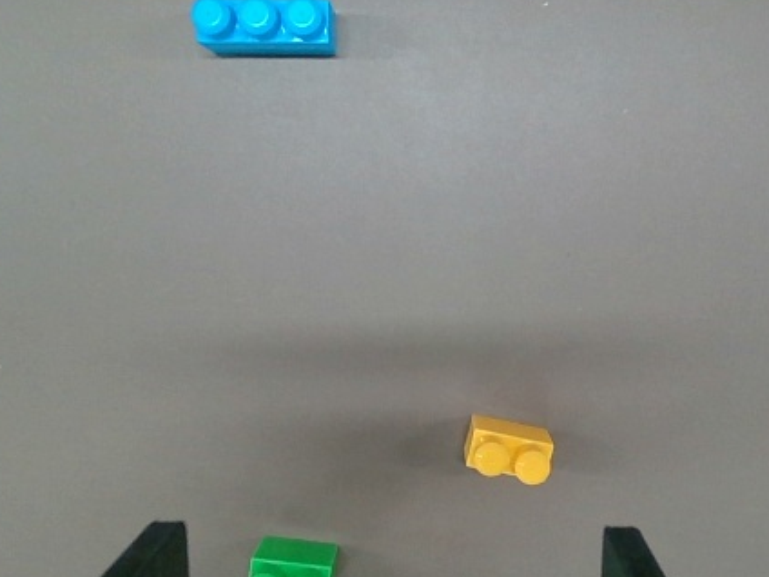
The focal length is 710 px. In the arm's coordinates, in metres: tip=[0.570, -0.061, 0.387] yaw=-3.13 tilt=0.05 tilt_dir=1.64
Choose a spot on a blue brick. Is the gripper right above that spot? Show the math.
Blue brick: pixel (262, 26)
Where the gripper would land: (428, 286)
Offset right in the image: about -0.110 m
Offset up in the image: about 0.189 m
Image right, in the arm's axes = (cos(yaw), sin(yaw)) = (cos(-3.13), sin(-3.13)) = (-1.000, -0.012)
Image up, in the arm's axes = (-sin(yaw), cos(yaw)) = (0.012, -1.000)
Move = offset right * image right + offset up * image up = -0.110 * (-1.000, -0.012) + 0.189 * (0.012, -1.000) = (0.112, -0.188) m
Goal = tip + move = (0.570, -0.061) + (0.112, -0.188) = (0.682, -0.249) m
Distance to move = sqrt(0.112^2 + (-0.188)^2) = 0.219 m
Lined up (within 0.02 m)? 0.219 >= 0.02, so no
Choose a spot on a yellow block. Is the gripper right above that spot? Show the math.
Yellow block: pixel (499, 447)
Where the gripper would land: (428, 286)
Offset right in the image: about 0.051 m
Offset up in the image: about -0.115 m
Image right, in the arm's axes = (cos(yaw), sin(yaw)) = (cos(-3.13), sin(-3.13)) = (-1.000, -0.012)
Image up, in the arm's axes = (-sin(yaw), cos(yaw)) = (0.012, -1.000)
Move = offset right * image right + offset up * image up = 0.051 * (-1.000, -0.012) + (-0.115) * (0.012, -1.000) = (-0.052, 0.114) m
Goal = tip + move = (0.570, -0.061) + (-0.052, 0.114) = (0.518, 0.053) m
Distance to move = sqrt((-0.052)^2 + 0.114^2) = 0.125 m
Lined up (within 0.02 m)? 0.125 >= 0.02, so no
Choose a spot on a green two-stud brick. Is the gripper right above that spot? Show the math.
Green two-stud brick: pixel (289, 567)
Where the gripper would land: (428, 286)
Offset right in the image: about -0.110 m
Offset up in the image: about -0.208 m
Image right, in the arm's axes = (cos(yaw), sin(yaw)) = (cos(-3.13), sin(-3.13)) = (-1.000, -0.012)
Image up, in the arm's axes = (-sin(yaw), cos(yaw)) = (0.012, -1.000)
Move = offset right * image right + offset up * image up = -0.110 * (-1.000, -0.012) + (-0.208) * (0.012, -1.000) = (0.108, 0.209) m
Goal = tip + move = (0.570, -0.061) + (0.108, 0.209) = (0.678, 0.148) m
Distance to move = sqrt(0.108^2 + 0.209^2) = 0.235 m
Lined up (within 0.02 m)? 0.235 >= 0.02, so no
